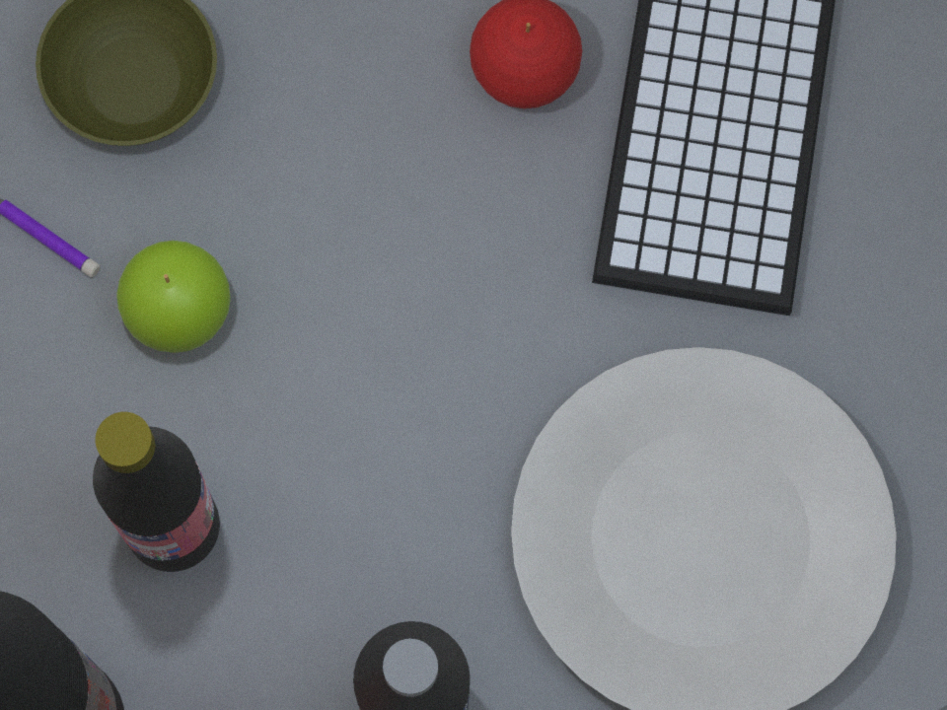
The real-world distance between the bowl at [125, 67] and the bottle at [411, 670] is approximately 0.50 m.
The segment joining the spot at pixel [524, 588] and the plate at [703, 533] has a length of 0.12 m.
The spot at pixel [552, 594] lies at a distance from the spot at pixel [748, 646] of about 0.13 m.
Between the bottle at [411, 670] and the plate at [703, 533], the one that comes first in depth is the bottle.
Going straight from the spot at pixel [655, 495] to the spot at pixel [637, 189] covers 0.20 m.
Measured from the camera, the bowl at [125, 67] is 1.52 m away.
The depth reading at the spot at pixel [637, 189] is 1.49 m.
